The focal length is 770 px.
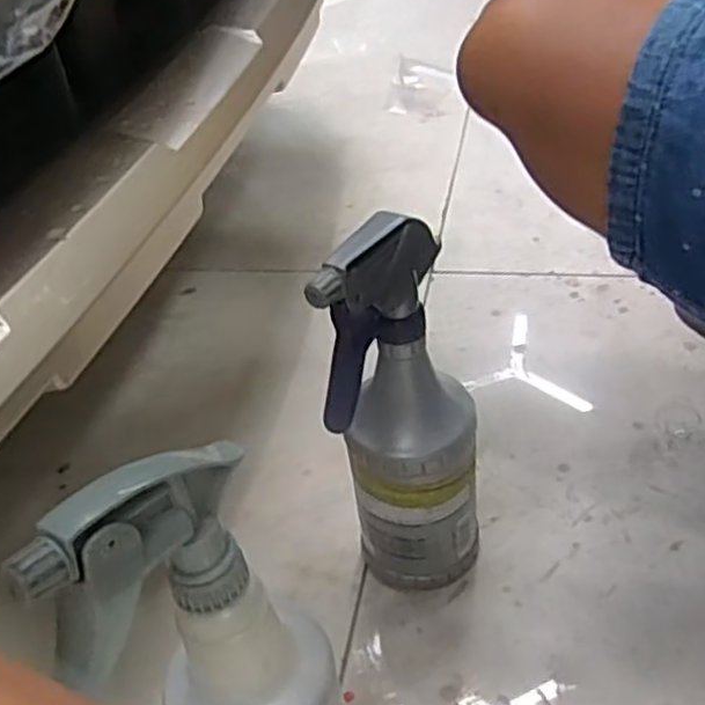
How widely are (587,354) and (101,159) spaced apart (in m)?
0.500

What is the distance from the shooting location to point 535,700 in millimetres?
503

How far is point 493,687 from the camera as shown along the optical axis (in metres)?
0.514

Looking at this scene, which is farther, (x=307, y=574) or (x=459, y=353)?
(x=459, y=353)

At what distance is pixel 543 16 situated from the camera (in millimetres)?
462

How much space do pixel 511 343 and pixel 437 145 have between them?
53.4cm

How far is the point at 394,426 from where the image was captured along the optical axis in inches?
19.04

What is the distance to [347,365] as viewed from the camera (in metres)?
0.432

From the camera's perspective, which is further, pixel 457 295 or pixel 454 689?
pixel 457 295

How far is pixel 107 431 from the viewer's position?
778mm

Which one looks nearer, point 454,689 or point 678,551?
point 454,689

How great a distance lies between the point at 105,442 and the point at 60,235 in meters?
0.386

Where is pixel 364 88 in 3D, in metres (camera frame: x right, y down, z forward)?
(0.024, -0.494, 1.483)

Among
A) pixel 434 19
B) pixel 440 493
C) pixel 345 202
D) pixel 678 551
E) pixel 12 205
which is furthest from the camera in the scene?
pixel 434 19

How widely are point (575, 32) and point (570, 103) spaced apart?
0.039 metres

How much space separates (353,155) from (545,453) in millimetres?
696

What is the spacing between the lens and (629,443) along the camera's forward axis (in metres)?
0.678

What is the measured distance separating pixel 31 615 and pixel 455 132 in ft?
3.137

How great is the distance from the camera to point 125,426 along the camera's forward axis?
78.7cm

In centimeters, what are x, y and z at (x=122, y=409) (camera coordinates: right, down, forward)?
(-23.3, 5.8, 79.9)

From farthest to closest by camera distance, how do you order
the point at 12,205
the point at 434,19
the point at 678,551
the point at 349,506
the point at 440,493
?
1. the point at 434,19
2. the point at 349,506
3. the point at 678,551
4. the point at 440,493
5. the point at 12,205

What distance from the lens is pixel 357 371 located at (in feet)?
1.429

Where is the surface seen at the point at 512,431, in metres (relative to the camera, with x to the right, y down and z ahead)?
(0.148, 0.073, 0.706)
